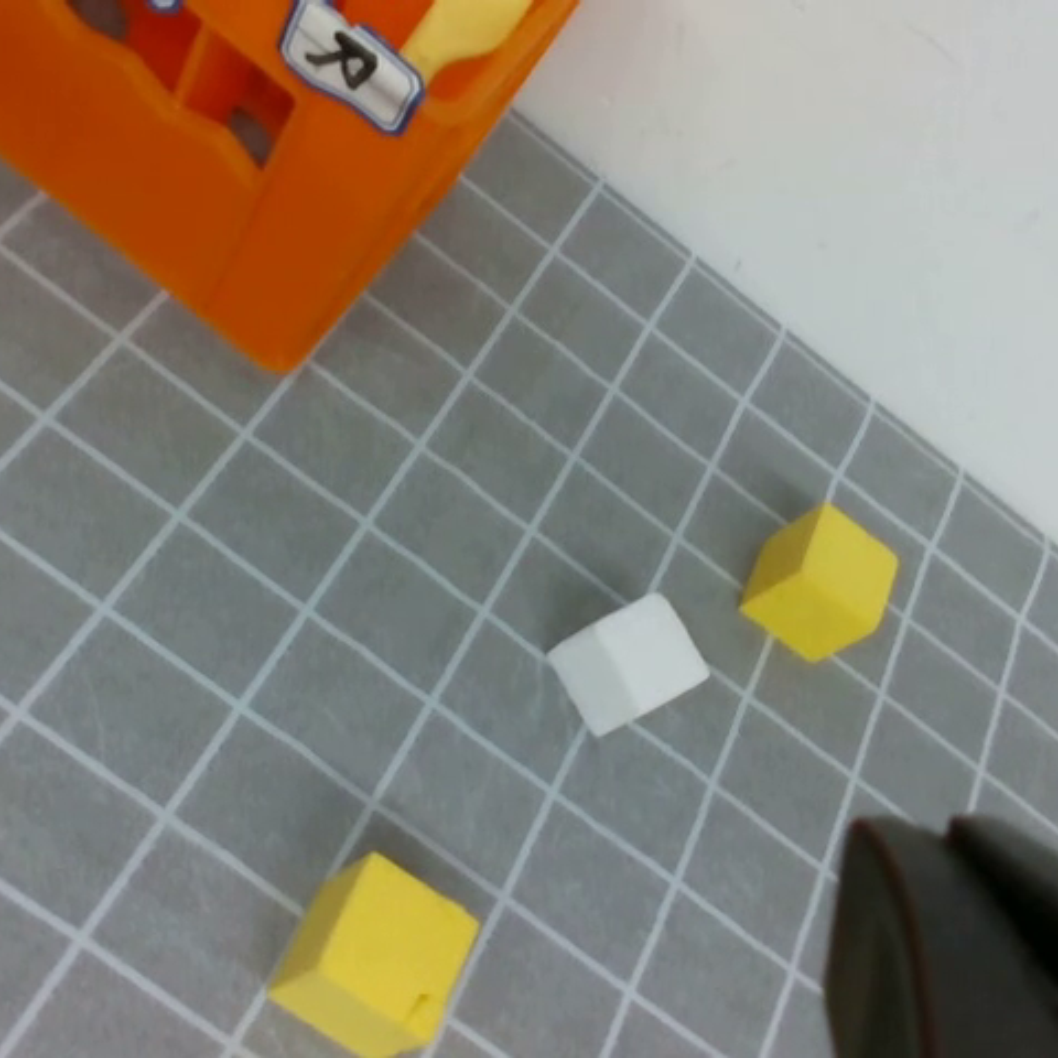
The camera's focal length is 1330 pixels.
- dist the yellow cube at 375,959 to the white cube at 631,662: 0.134 meters
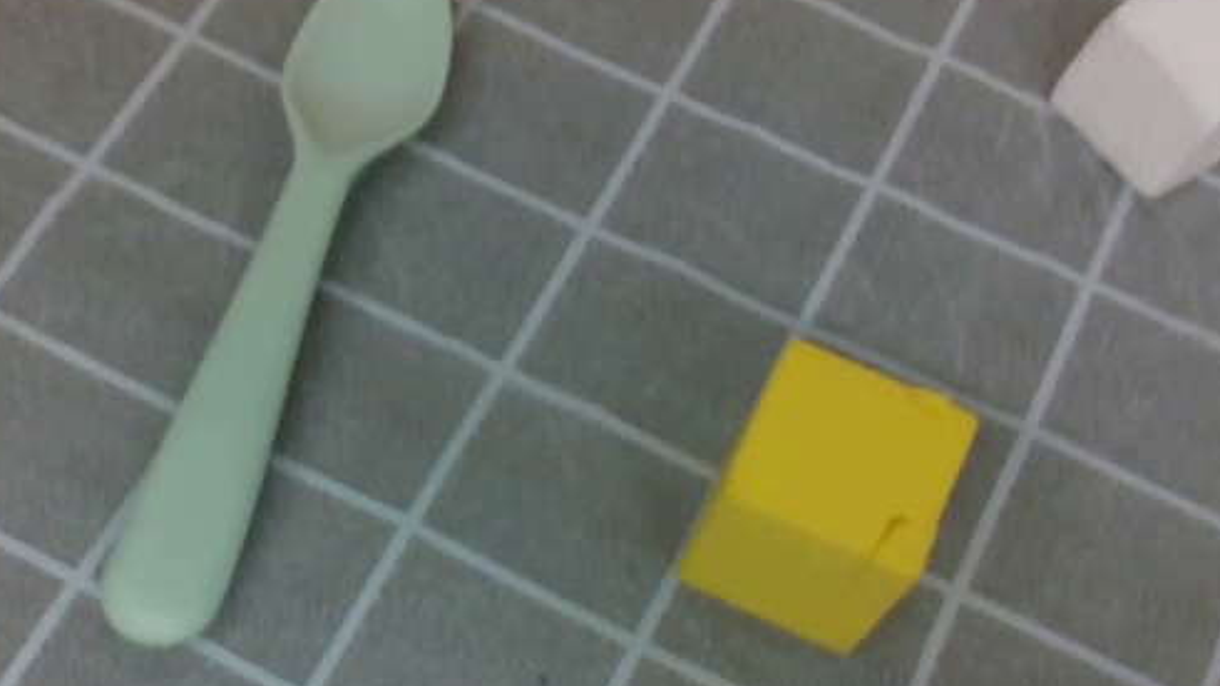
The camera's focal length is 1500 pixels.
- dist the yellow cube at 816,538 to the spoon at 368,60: 0.143 meters
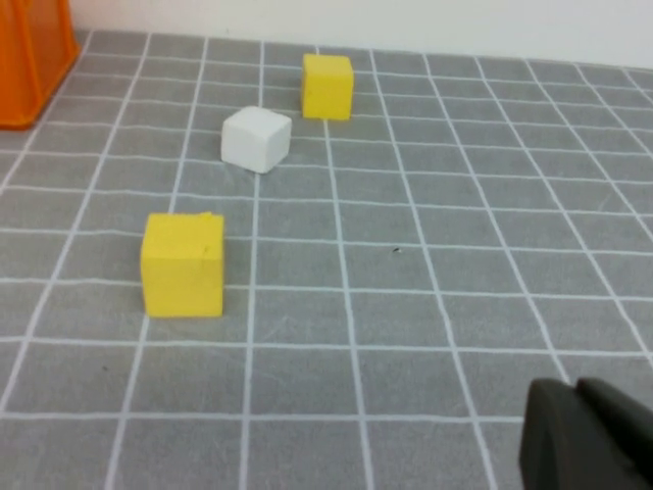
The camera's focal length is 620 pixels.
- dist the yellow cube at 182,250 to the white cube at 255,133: 0.131 meters
